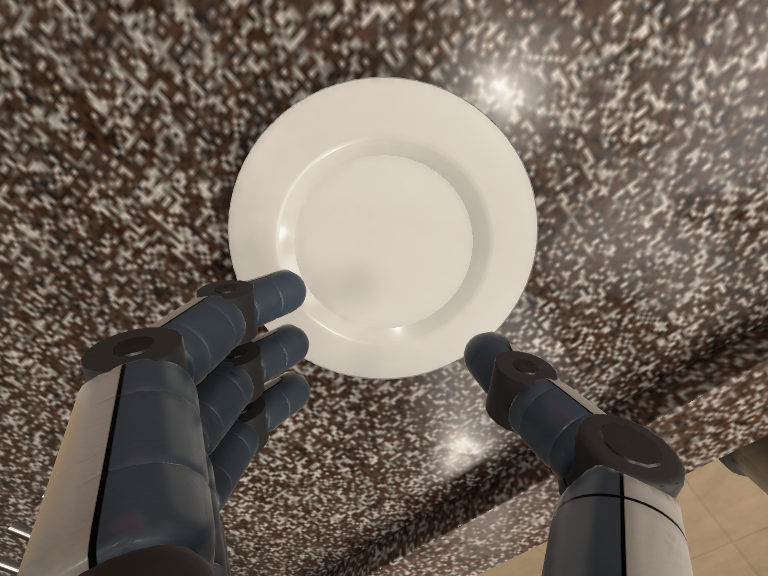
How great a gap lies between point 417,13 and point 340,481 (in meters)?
0.480

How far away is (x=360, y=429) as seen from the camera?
382mm

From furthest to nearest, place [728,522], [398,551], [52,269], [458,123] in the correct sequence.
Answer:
[728,522]
[398,551]
[52,269]
[458,123]

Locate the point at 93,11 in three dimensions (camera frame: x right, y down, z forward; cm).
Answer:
(-20.2, -19.2, 22.9)

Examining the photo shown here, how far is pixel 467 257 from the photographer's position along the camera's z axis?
296 millimetres

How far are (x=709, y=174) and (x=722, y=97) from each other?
57 mm

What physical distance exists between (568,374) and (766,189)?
23.0 cm

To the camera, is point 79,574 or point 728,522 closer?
point 79,574

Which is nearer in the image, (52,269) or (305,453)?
(52,269)

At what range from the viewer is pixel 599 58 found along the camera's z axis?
24.3 centimetres

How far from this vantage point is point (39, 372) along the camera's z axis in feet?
1.137

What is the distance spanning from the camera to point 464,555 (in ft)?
1.377

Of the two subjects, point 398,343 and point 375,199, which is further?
point 398,343

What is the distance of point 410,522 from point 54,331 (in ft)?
1.547

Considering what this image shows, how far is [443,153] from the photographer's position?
0.254m

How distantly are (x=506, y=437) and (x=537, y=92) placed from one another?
35.4cm

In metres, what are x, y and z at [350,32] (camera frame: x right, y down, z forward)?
(-0.024, -0.182, 0.235)

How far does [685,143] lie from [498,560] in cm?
50.3

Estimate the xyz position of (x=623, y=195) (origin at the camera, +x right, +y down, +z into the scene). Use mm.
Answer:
(204, -79, 281)

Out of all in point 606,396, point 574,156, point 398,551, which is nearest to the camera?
point 574,156

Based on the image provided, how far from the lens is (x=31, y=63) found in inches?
9.47

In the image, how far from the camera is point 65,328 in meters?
0.326

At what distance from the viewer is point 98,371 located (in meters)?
0.062
